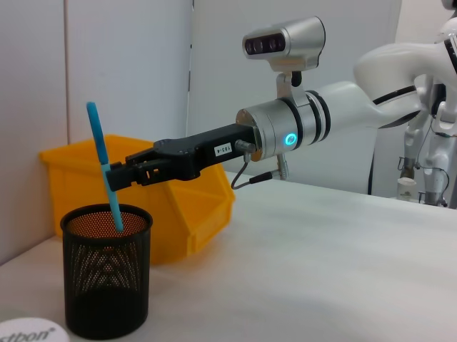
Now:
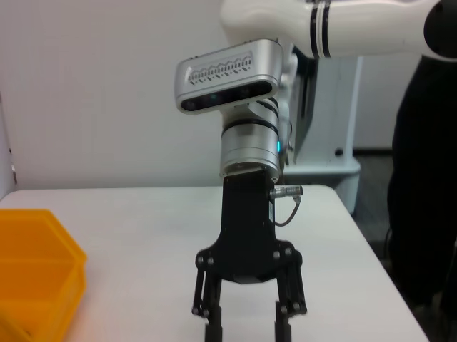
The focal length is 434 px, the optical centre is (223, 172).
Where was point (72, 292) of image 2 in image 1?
[220, 219]
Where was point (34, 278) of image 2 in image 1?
[192, 207]
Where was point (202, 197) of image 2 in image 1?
[340, 196]
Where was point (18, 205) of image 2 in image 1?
hidden
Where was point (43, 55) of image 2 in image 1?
[230, 57]
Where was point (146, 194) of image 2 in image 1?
[288, 185]
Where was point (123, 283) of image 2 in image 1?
[258, 234]
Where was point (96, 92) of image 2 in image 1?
[264, 91]
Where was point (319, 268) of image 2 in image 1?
[448, 267]
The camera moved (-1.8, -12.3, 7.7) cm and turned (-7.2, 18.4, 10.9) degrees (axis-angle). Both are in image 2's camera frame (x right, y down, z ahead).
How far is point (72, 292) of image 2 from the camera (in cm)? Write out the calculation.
Match in image 1: (220, 219)
Lens distortion: small
With the camera's turn undone = (220, 219) rotated by (7.2, -18.4, -10.9) degrees = (81, 179)
Shift in y = 179 - 292 = -113 px
Pixels from centre = 179 - 172 = 7 px
Depth = (focal length · move down - pixels from centre · move ahead) / shift = (434 · (-12.3) - 7 · 7.7) / (-113) = (-5338.2 - 53.9) / (-113) = -5392.1 / (-113) = 47.7 cm
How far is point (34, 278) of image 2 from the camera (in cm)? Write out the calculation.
Match in image 1: (192, 207)
Lens distortion: small
With the camera's turn undone = (192, 207) rotated by (7.2, -18.4, -10.9) degrees = (47, 172)
Shift in y = 172 - 278 = -106 px
Pixels from centre = 172 - 172 = 0 px
Depth = (focal length · move down - pixels from centre · move ahead) / shift = (434 · (-12.3) - 0 · 7.7) / (-106) = (-5338.2 - 0) / (-106) = -5338.2 / (-106) = 50.4 cm
